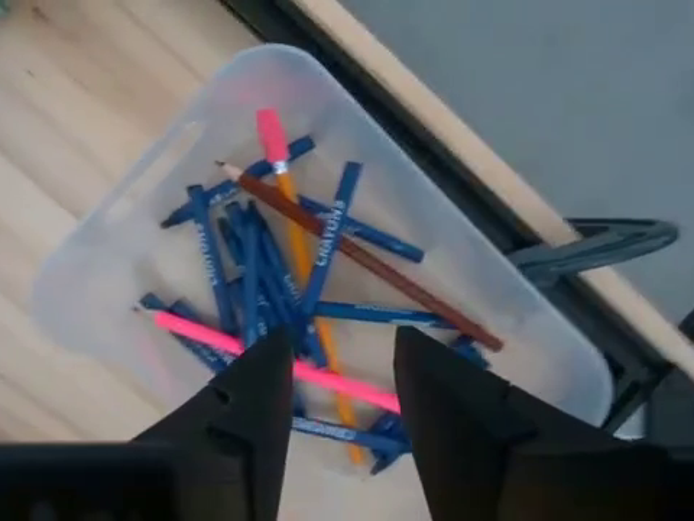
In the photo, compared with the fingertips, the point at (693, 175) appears higher.
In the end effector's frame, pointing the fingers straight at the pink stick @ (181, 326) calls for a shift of 2.9 inches to the left and 2.3 inches down.
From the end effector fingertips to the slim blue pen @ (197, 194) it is 5.8 inches.
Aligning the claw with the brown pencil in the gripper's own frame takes 1.2 inches to the left and 0.4 inches up.
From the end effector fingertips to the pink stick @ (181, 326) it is 5.8 inches.
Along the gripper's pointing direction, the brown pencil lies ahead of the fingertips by 5.0 inches.
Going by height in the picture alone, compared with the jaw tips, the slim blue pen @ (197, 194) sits higher.
